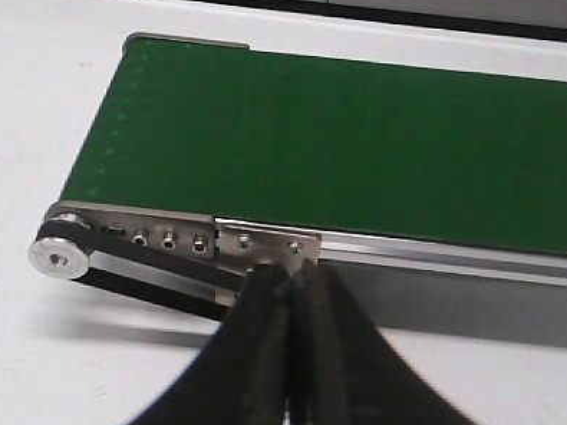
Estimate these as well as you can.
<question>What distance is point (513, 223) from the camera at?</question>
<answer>Somewhere near 352 mm.</answer>
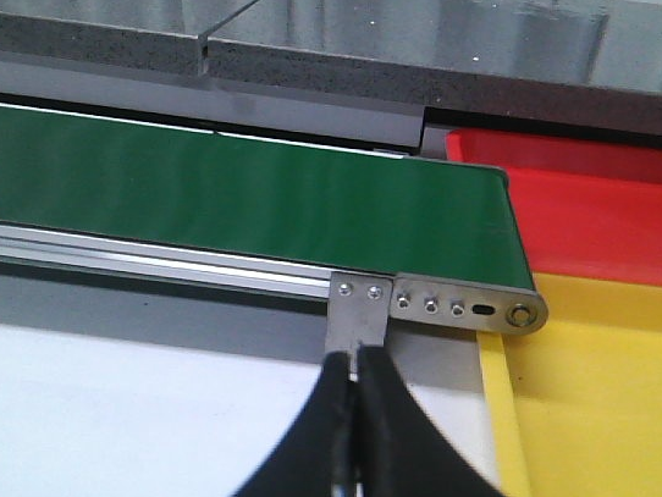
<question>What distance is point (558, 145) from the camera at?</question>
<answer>Somewhere near 593 mm.</answer>
